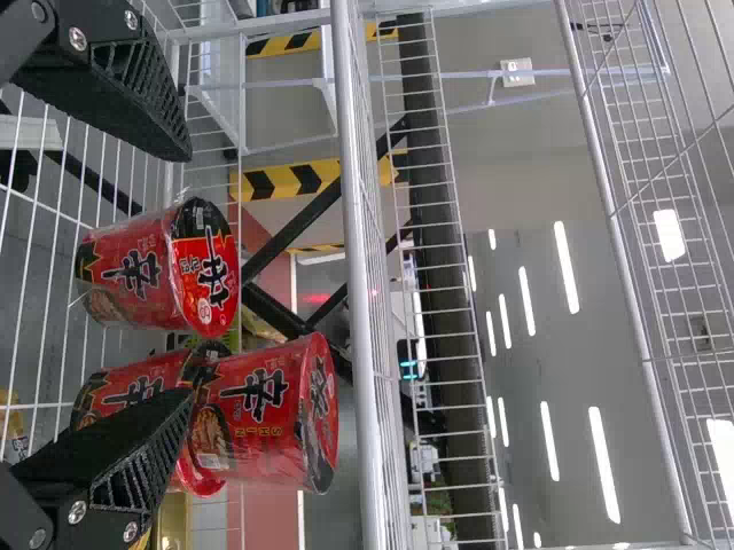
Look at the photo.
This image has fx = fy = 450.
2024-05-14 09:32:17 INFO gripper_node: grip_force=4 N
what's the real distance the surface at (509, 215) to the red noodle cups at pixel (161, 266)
Roughly 6.6 ft.

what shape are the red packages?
round tapered cups

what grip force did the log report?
The log reported a grip force of 4 N.

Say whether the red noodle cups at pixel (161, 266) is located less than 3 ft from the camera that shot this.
Yes.

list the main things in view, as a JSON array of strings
["red noodle cups", "black gripper fingers", "wire basket", "yellow and black hazard tape"]

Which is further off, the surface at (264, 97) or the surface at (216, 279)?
The surface at (264, 97).

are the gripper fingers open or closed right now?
open

